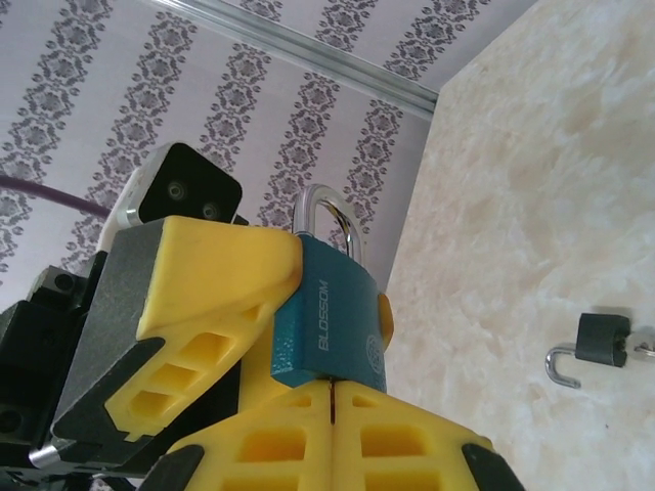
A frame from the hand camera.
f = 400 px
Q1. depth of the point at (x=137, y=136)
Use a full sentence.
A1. Measured from the camera, the point at (x=137, y=136) is 0.670 meters away.

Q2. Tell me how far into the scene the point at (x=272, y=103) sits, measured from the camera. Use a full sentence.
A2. Looking through the camera, the point at (x=272, y=103) is about 0.726 meters away.

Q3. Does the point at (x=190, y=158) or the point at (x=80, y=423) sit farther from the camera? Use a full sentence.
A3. Between the point at (x=190, y=158) and the point at (x=80, y=423), the more distant from the lens is the point at (x=190, y=158).

